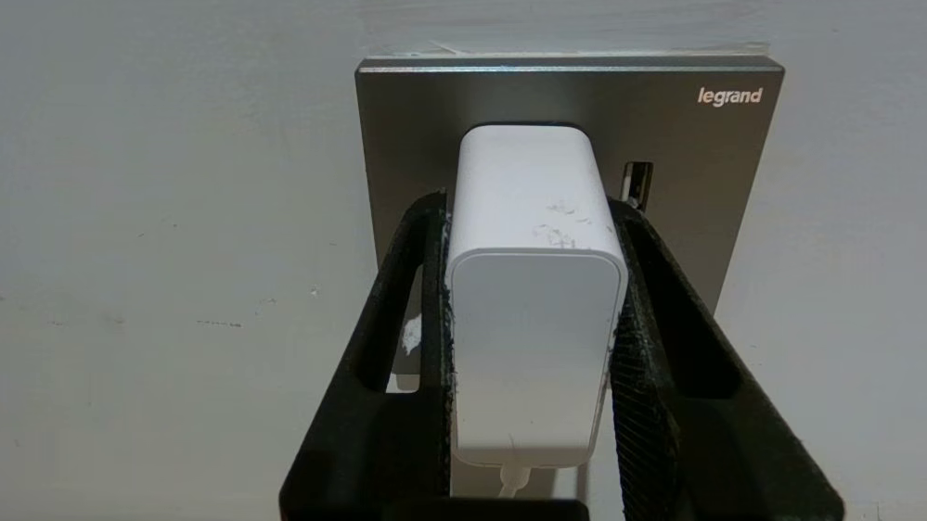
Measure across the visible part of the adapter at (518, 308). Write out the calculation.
Real span ≈ 2.8 cm
Edge pixels: (451, 308), (621, 308)
Span in the image = 621 − 451 = 170 px
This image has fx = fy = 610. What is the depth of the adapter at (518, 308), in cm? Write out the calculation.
Depth = focal length × real span ÷ span in the image = 610 × 2.8 ÷ 170 = 10.0 cm
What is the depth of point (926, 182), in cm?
15.7
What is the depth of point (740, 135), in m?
0.137
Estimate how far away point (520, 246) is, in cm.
9.5
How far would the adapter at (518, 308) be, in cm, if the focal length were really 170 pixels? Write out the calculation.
Depth = focal length × real span ÷ span in the image = 170 × 2.8 ÷ 170 = 2.8 cm
